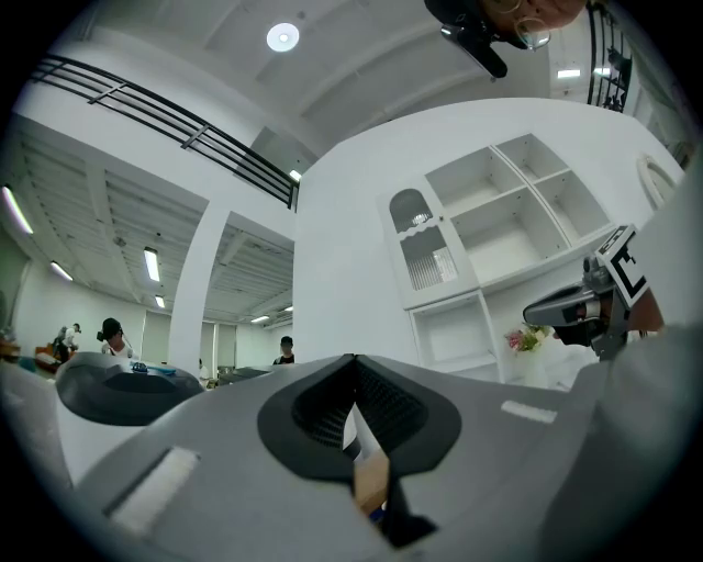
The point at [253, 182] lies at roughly 5.6 feet from the camera.
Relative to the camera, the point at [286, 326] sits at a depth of 16.6 feet.
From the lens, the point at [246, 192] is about 4.6 feet away.
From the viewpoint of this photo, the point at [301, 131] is 8.9 feet away.
